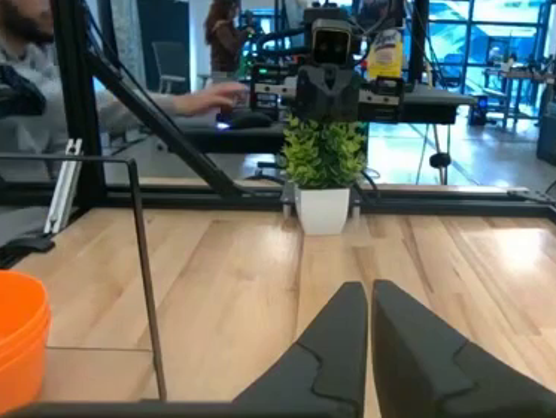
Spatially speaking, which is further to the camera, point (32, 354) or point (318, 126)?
point (318, 126)

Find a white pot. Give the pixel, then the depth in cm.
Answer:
[324,212], 67.8 cm

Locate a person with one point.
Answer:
(12, 54)

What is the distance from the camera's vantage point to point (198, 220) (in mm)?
753

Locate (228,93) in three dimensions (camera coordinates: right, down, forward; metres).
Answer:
(-0.113, -0.274, 1.164)

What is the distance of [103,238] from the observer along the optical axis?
678 mm

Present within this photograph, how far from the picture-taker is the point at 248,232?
706mm

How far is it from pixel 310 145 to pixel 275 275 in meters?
0.186

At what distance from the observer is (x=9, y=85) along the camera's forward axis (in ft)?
3.035

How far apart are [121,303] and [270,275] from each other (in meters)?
0.165

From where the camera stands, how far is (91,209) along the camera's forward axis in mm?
795

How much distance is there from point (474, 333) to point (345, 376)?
441 mm

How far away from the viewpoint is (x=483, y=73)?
4.686 m

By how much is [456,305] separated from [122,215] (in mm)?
512

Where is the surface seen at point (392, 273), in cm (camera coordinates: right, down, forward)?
(14.0, 7.8, 57.2)

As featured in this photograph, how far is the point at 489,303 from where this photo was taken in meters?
0.504

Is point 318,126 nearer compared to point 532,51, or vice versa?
point 318,126

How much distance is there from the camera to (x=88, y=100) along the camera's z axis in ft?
2.487

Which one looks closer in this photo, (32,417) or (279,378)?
(32,417)
